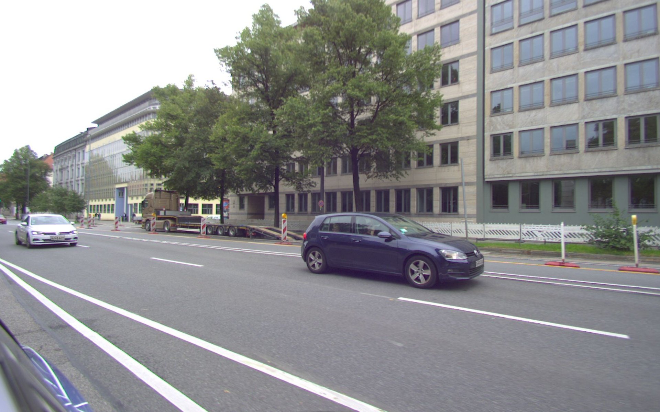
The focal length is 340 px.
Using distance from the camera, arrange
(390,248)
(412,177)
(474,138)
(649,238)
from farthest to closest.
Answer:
(412,177)
(474,138)
(649,238)
(390,248)

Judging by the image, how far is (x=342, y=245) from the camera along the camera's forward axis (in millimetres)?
7627

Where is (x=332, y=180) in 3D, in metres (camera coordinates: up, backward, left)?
(2.35, -33.51, -0.75)

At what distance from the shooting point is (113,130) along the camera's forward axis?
75358mm

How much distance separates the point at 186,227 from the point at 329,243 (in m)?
24.3

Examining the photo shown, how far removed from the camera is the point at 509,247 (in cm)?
1700

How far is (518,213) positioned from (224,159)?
2155 centimetres

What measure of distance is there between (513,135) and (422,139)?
6.48 metres

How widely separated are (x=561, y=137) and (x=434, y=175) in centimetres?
976

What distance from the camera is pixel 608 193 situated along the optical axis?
78.9 ft

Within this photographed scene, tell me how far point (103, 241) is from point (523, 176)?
25122 millimetres

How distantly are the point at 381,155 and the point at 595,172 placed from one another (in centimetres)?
1273

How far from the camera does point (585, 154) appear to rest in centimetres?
2051

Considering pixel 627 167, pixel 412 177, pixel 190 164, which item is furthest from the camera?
pixel 190 164

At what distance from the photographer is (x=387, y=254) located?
22.8ft

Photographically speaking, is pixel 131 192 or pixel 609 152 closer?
pixel 609 152

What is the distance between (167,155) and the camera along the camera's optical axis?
36074 millimetres

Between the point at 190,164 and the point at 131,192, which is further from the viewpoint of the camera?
the point at 131,192

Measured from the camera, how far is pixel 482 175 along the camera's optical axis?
24.4m

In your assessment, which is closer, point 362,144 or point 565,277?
point 565,277

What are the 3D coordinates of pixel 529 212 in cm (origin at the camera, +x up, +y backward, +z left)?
(-48, -2263, -1354)

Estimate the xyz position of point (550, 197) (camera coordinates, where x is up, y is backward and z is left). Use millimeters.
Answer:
(472, -21931, -14429)

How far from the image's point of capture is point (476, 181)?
24.6m
